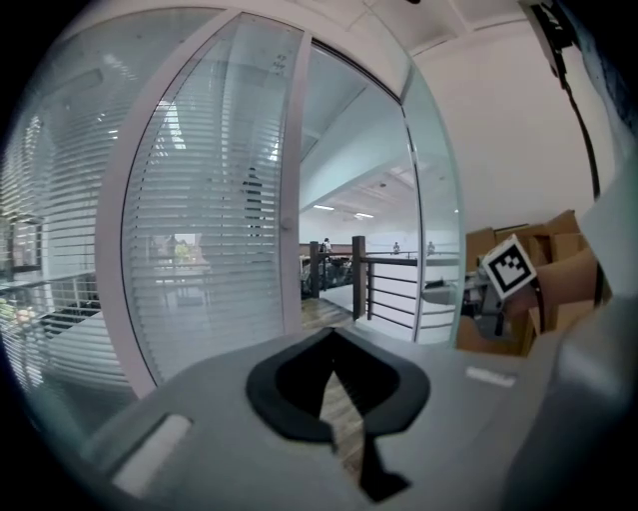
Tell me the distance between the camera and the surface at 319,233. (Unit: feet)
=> 12.4 feet
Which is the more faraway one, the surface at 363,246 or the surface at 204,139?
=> The surface at 363,246
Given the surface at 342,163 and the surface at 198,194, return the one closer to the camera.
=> The surface at 198,194
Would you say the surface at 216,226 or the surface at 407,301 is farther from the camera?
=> The surface at 407,301
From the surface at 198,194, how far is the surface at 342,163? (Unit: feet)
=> 7.4 feet
